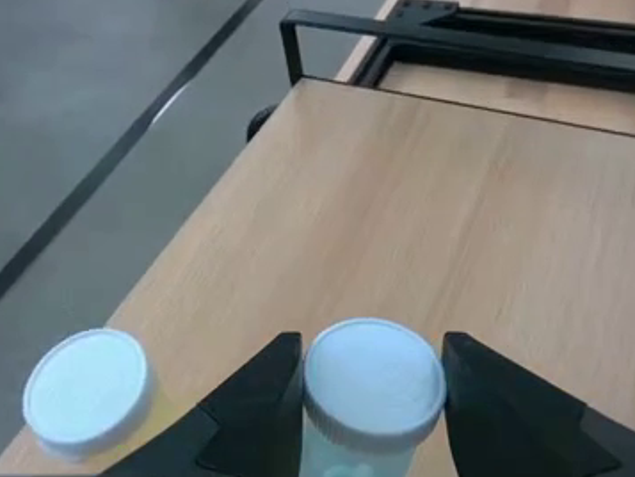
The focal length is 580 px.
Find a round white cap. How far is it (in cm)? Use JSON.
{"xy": [374, 369], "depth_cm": 10.2}
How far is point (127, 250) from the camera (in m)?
1.575
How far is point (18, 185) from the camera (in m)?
1.808
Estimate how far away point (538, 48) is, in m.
0.484
